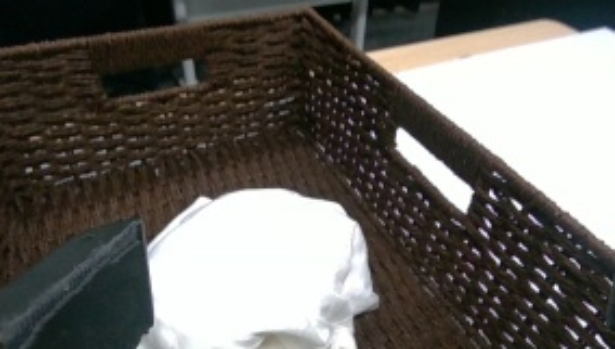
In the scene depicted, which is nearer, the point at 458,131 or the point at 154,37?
the point at 458,131

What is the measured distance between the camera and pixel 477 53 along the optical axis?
2.275 ft

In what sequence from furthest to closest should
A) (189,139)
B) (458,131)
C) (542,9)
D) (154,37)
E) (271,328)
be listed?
(542,9), (189,139), (154,37), (458,131), (271,328)

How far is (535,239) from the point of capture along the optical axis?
225 millimetres

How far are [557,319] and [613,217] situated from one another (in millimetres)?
230

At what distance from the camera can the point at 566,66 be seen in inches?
25.13

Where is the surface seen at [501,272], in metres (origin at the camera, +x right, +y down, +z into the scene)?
(0.108, 0.054, 0.252)

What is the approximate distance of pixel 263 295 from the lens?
217 millimetres

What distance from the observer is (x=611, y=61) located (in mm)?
650

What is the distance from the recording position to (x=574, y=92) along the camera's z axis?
581 millimetres

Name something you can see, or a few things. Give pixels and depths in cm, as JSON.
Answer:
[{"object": "crumpled white cloth", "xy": [252, 304], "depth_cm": 21.3}, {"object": "dark brown woven basket", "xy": [42, 120], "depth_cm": 34.9}]

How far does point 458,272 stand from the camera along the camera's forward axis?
289mm

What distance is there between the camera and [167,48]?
14.38 inches

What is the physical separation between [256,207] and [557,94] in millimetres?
481

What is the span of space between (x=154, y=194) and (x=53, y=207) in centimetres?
7.4

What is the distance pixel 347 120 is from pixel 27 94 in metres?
0.226

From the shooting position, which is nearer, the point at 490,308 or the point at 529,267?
the point at 529,267

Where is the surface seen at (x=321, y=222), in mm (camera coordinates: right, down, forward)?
(8, 26, 249)
